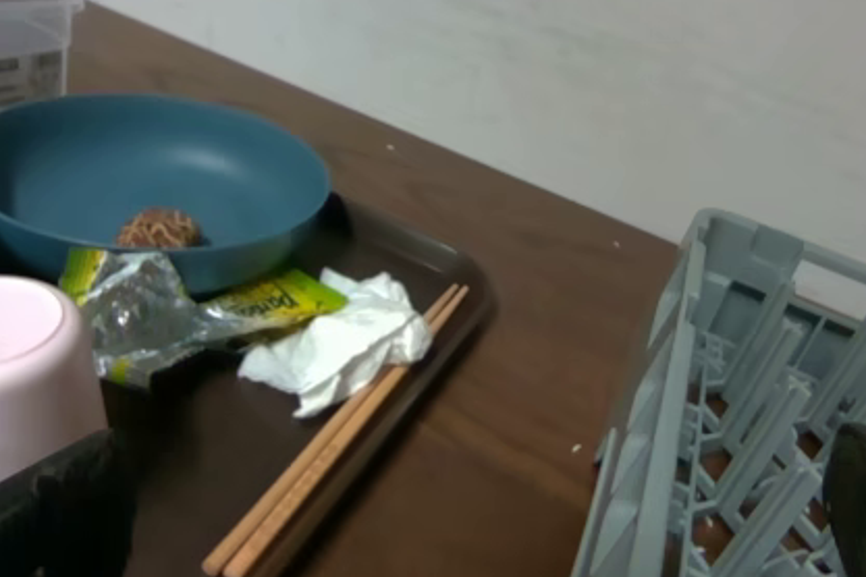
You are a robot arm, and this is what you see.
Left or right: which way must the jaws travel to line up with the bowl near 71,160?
Left

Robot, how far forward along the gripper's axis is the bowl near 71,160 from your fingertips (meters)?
Roughly 0.339m

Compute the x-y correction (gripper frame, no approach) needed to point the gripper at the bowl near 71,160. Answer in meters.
Left 0.268m and down 0.061m

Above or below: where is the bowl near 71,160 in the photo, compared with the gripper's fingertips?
Above

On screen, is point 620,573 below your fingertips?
Yes

